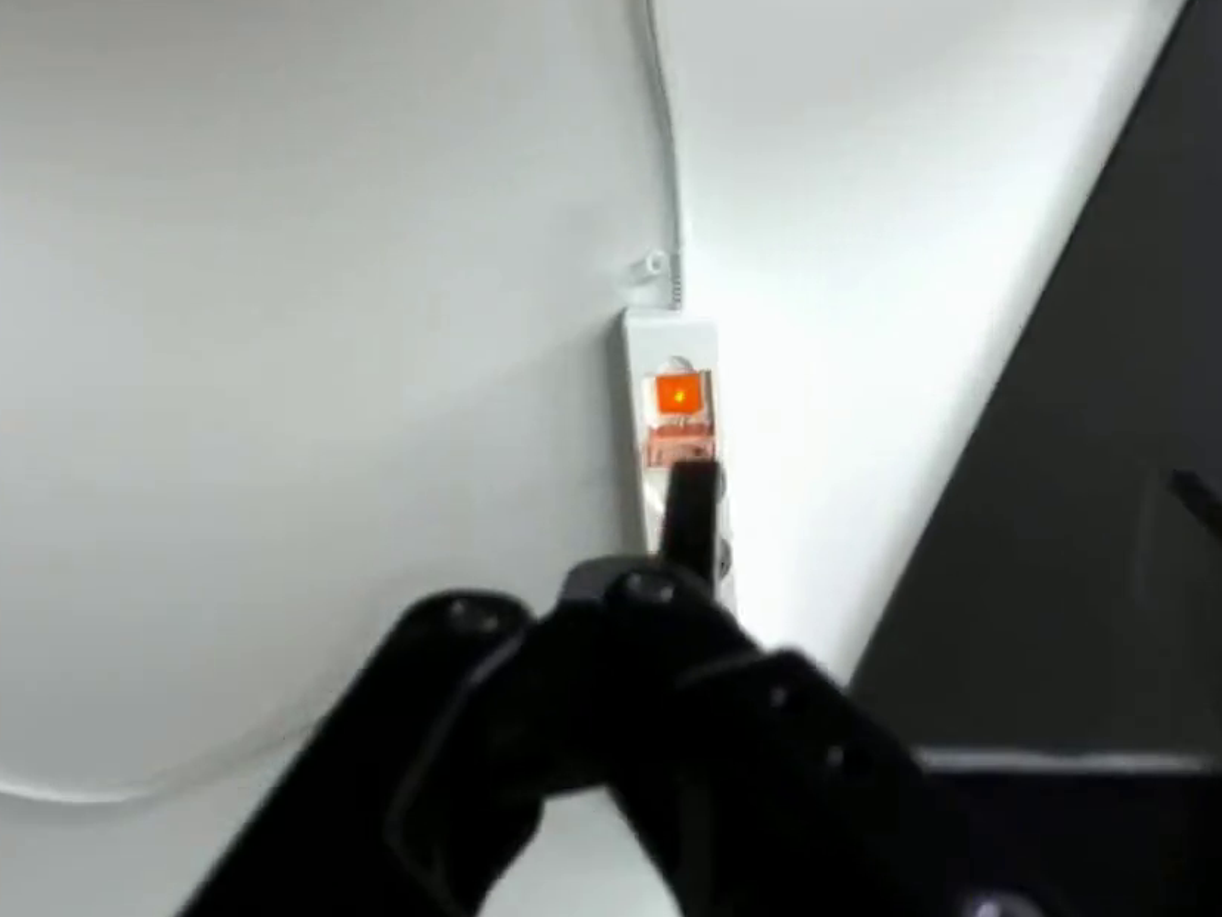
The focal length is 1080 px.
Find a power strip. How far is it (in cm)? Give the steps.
Position in the image: (670, 343)
Endpoints: (633, 463), (725, 455)
Span in pixels = sqrt((725 - 633)^2 + (463 - 455)^2) = 92 px
Real span: about 4.7 cm
Distance from the camera = focal length * real span / span in pixels = 1080 * 4.7 / 92 = 55.2 cm
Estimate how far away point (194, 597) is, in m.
0.596
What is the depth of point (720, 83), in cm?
51.4
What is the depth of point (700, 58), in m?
0.510
